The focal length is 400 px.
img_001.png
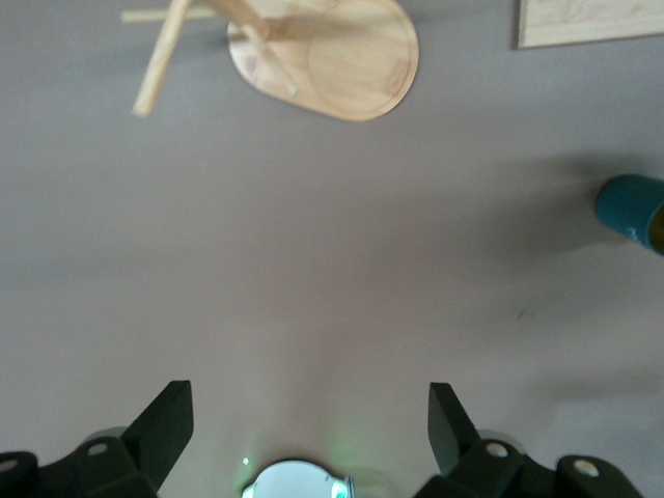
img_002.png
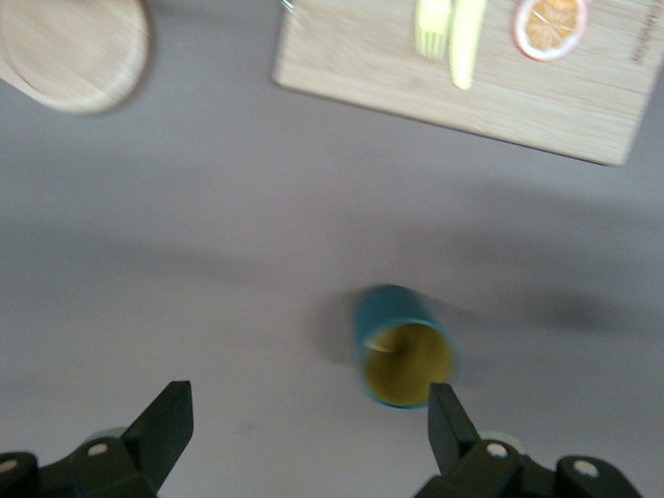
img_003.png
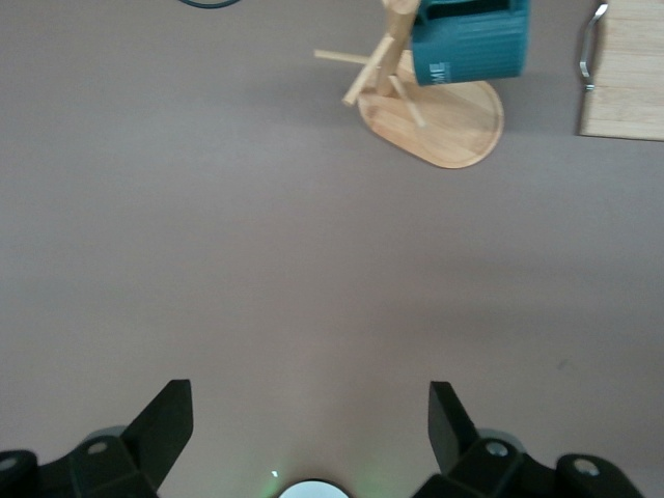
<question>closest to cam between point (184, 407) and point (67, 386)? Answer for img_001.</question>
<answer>Point (184, 407).</answer>
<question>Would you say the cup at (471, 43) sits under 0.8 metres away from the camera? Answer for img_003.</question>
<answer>Yes.</answer>
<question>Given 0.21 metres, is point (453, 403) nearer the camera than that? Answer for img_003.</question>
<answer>Yes.</answer>
